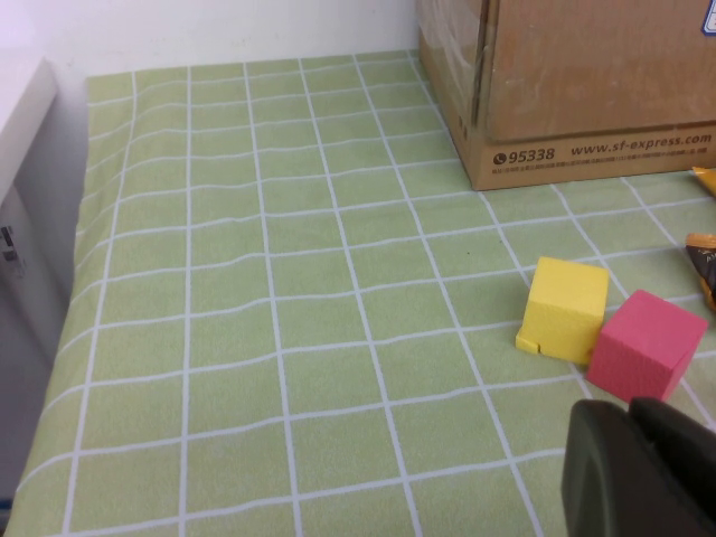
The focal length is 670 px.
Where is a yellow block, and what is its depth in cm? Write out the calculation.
Location: (561, 329)
Endpoints: (552, 356), (576, 263)
Size in pixels = √((576 - 552)² + (356 - 263)²) = 96 px
Actual size ≈ 5.1 cm
Depth = focal length × actual size / size in pixels = 670 × 5.1 / 96 = 35.6 cm
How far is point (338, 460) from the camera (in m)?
0.321
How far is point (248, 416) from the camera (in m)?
0.340
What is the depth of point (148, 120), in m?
0.570
